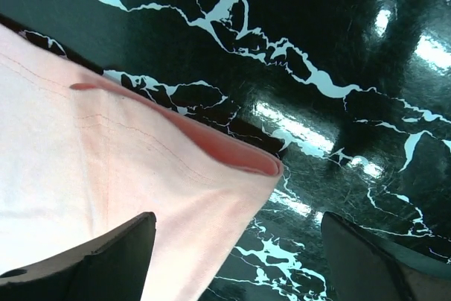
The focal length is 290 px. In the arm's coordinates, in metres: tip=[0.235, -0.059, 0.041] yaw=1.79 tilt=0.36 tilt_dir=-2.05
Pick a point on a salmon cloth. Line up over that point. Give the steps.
Salmon cloth: at (94, 156)
Spot straight below the gripper: (249, 190)
Offset right in the image: about -0.108 m
Offset up in the image: about 0.004 m
Image right, in the arm's axes = (cos(yaw), sin(yaw)) = (cos(1.79), sin(1.79)) = (-0.217, 0.976)
Image up, in the arm's axes = (-sin(yaw), cos(yaw)) = (-0.976, -0.217)
Move = offset right * image right + offset up * image up = -0.108 * (-0.217, 0.976) + 0.004 * (-0.976, -0.217) = (0.020, -0.106) m
Goal = tip + move = (0.235, -0.059) + (0.020, -0.106) = (0.255, -0.165) m
Length of the move = sqrt(0.020^2 + (-0.106)^2) = 0.108 m
Lined up before the move (within 0.02 m)? 0.108 >= 0.02, so no
